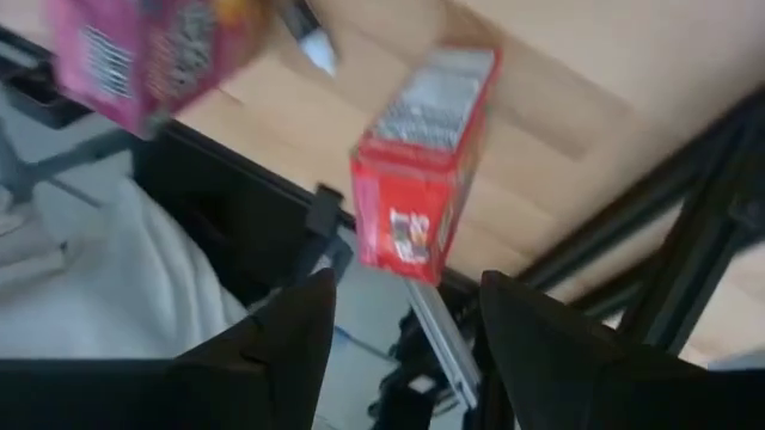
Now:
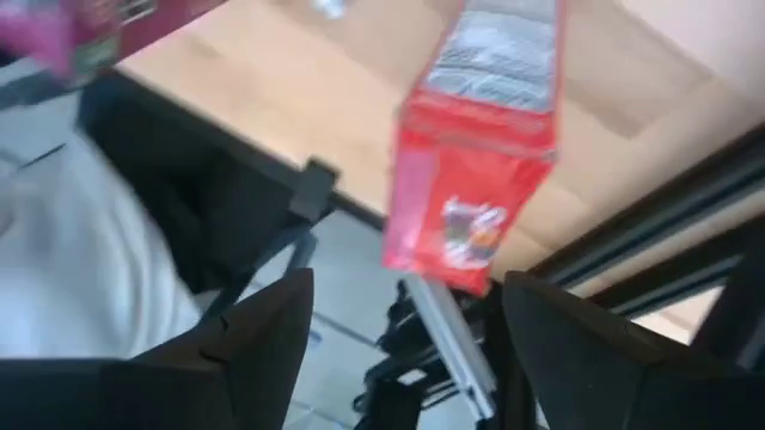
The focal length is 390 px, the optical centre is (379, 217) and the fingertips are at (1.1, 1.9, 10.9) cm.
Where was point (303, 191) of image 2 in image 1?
[315, 211]
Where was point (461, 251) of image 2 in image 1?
[408, 249]
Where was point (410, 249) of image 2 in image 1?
[374, 249]
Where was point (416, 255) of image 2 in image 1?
[379, 253]
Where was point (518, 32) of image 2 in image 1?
[451, 88]
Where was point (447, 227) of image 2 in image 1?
[393, 231]
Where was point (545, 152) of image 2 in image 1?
[450, 176]
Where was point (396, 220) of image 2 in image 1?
[360, 227]
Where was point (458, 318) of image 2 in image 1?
[449, 321]
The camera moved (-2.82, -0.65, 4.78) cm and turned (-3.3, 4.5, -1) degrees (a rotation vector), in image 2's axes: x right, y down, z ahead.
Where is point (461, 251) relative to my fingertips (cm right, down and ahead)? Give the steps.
In image 1: (408, 249)
Lens distortion: small
Without the rotation = (408, 249) rotated by (3.3, -4.5, 1) degrees = (377, 227)
Parallax in x = 377 - 461 = -84 px
Pixels from centre = 377 - 379 = -2 px
Depth = (focal length * move right - pixels from centre * move ahead) / parallax = (390 * (-2.82) - (-2) * 4.78) / (-84) = (-1099.8 - (-9.56)) / (-84) = -1090.24 / (-84) = 13.0 cm
Right of the camera = (x - centre x) * depth / focal length = (461 - 379) * 13.0 / 390 = 2.7 cm
Down from the camera = (y - centre y) * depth / focal length = (251 - 217) * 13.0 / 390 = 1.1 cm
Offset = (right, down, depth) - fingertips = (2.7, 1.1, 13.0) - (1.1, 1.9, 10.9) = (1.6, -0.8, 2.1) cm
Would closing now pinch that exact spot? no
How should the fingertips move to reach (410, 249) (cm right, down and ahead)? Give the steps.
In image 1: (374, 249)
Lens distortion: small
Without the rotation = (374, 249) rotated by (3.3, -4.5, 1) degrees = (343, 226)
Parallax in x = 343 - 410 = -67 px
Pixels from centre = 343 - 379 = -36 px
Depth = (focal length * move right - pixels from centre * move ahead) / parallax = (390 * (-2.82) - (-36) * 4.78) / (-67) = (-1099.8 - (-172.08)) / (-67) = -927.72 / (-67) = 13.8 cm
Right of the camera = (x - centre x) * depth / focal length = (410 - 379) * 13.8 / 390 = 1.1 cm
Down from the camera = (y - centre y) * depth / focal length = (249 - 217) * 13.8 / 390 = 1.1 cm
Offset = (right, down, depth) - fingertips = (1.1, 1.1, 13.8) - (1.1, 1.9, 10.9) = (0.0, -0.8, 2.9) cm
Would closing now pinch that exact spot? no
